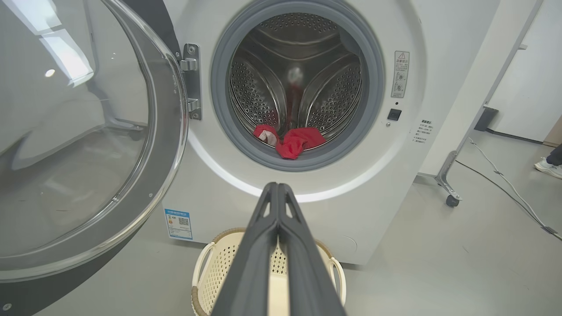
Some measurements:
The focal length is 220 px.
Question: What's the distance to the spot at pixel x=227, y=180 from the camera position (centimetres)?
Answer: 49.6 cm

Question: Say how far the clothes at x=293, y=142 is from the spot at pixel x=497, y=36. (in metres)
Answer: 0.982 m

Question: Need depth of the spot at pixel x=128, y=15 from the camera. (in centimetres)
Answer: 21.7 cm

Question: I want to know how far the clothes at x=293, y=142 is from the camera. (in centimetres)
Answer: 53.3 cm

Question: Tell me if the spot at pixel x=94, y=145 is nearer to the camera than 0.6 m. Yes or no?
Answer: yes

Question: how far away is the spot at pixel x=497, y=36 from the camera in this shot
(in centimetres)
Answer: 79.3 cm

